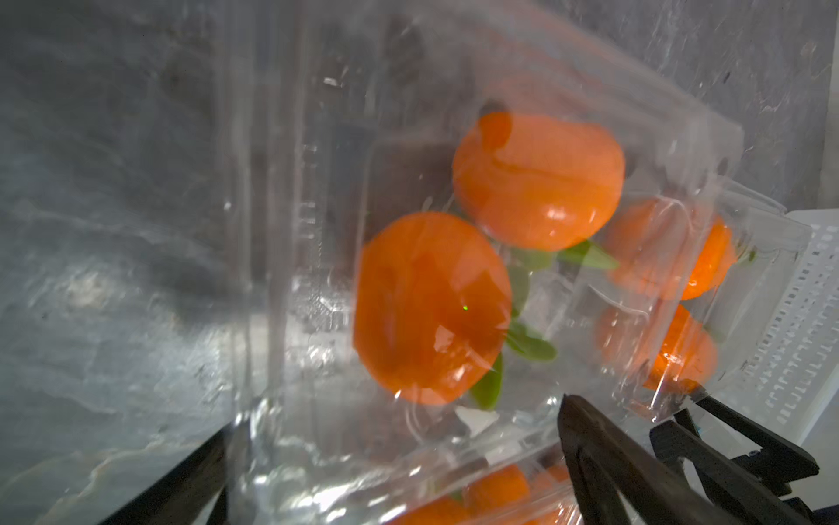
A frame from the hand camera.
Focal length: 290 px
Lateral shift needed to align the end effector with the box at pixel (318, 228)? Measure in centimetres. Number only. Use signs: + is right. -4.0
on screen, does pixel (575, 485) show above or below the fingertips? below
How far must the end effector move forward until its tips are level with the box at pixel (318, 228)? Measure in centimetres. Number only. 4.8
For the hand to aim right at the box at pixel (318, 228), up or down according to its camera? up
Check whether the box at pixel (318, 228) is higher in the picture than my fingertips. yes
